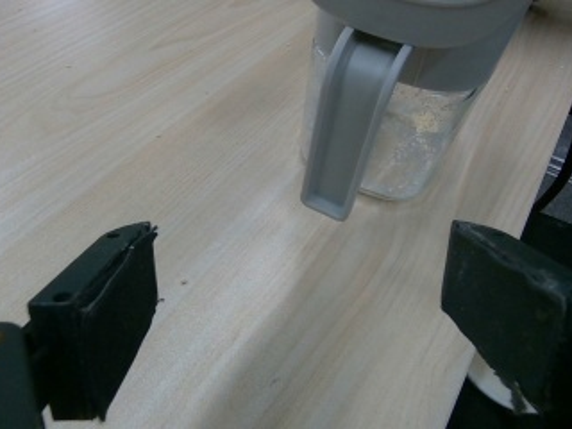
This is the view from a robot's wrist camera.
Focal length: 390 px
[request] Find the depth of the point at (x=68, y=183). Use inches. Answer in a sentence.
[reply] From where the picture was taken, the point at (x=68, y=183) is about 7.8 in away.
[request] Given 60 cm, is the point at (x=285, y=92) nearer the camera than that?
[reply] yes
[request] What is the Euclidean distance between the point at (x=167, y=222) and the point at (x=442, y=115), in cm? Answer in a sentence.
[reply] From the point at (x=167, y=222) to the point at (x=442, y=115) it is 13.2 cm.
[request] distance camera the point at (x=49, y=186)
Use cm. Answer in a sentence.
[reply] The point at (x=49, y=186) has a depth from the camera of 19.5 cm.
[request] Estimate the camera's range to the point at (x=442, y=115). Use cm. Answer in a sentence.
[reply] The distance from the camera to the point at (x=442, y=115) is 15.9 cm.
